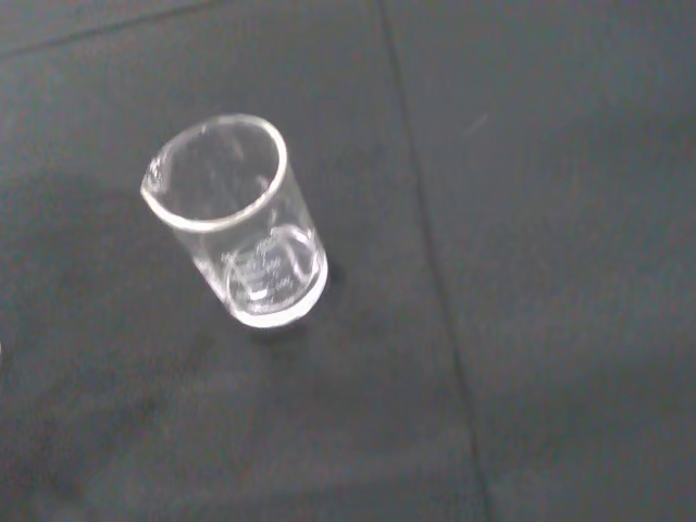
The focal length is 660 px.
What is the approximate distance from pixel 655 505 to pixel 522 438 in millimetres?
60

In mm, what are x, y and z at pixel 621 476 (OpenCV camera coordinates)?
(119, 95, 294)

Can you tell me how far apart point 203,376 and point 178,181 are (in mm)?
108

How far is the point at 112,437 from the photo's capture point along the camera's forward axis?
0.354m

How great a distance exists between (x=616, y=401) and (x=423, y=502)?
10.2 cm

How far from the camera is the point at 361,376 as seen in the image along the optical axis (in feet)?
1.130

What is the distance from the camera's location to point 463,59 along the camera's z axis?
0.463m

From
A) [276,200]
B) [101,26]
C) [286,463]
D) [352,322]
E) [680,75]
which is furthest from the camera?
[101,26]

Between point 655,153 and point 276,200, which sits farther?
point 655,153

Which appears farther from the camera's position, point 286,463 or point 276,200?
point 286,463

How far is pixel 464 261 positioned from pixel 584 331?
0.073 metres

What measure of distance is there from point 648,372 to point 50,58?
0.513 metres

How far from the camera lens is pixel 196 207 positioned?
344 mm

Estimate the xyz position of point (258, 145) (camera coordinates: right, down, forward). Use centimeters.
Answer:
(-4.6, -5.8, 33.0)

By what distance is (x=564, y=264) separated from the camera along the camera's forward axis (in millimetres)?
358

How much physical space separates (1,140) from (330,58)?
0.851 ft

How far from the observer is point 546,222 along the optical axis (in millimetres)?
375

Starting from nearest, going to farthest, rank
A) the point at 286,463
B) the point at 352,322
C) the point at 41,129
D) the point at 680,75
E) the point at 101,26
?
the point at 286,463 < the point at 352,322 < the point at 680,75 < the point at 41,129 < the point at 101,26

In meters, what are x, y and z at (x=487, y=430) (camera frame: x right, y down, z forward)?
(0.065, 0.080, 0.317)

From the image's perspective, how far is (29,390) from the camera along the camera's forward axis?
38.1 cm

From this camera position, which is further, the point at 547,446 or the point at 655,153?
the point at 655,153

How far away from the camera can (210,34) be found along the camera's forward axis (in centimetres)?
53.6

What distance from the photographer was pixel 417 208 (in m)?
0.399
